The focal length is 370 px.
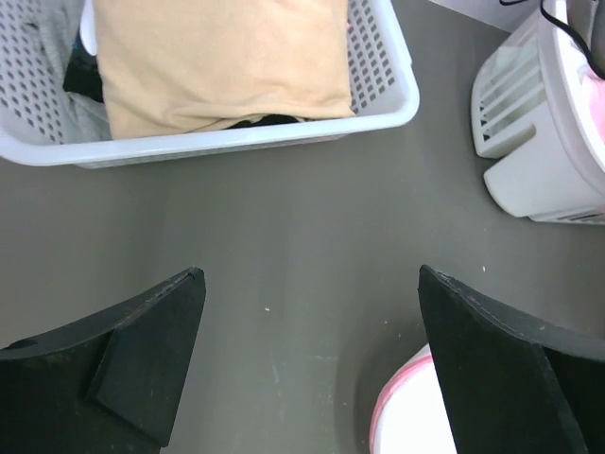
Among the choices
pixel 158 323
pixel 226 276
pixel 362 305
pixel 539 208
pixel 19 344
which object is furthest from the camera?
pixel 539 208

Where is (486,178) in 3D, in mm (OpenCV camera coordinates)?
(233, -64, 478)

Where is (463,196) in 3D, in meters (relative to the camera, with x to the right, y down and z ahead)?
(0.201, -0.040, 0.474)

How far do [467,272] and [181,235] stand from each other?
0.332 m

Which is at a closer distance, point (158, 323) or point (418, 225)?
point (158, 323)

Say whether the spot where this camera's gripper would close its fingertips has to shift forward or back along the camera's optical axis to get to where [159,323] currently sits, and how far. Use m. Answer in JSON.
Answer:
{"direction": "back", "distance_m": 0.044}

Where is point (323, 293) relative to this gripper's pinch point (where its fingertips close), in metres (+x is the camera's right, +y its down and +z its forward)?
(0.016, 0.049, 0.233)

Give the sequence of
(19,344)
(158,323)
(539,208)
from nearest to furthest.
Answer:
(19,344) < (158,323) < (539,208)

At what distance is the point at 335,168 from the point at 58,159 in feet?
0.884

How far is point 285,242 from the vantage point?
38.3 cm

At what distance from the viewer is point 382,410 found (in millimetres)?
316

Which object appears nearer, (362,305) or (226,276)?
(226,276)

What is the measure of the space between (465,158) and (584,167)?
0.508 ft

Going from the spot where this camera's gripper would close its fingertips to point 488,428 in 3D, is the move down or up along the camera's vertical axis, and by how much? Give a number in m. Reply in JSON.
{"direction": "down", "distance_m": 0.030}

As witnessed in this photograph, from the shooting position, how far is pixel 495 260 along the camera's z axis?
1.523ft

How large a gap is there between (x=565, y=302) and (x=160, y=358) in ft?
1.779

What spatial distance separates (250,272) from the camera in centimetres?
36.4

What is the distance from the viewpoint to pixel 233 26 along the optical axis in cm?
31.0

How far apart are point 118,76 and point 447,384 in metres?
0.309

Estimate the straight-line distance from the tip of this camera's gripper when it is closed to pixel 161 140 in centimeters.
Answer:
17.7

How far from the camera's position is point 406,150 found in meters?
0.464

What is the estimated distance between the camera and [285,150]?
0.410 m

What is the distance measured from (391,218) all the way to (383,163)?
2.72 inches

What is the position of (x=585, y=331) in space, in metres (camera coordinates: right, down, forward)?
(0.367, 0.137, 0.481)

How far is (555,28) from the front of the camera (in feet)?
1.184

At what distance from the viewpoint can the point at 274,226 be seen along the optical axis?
0.384m

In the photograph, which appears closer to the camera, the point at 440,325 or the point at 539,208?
the point at 440,325
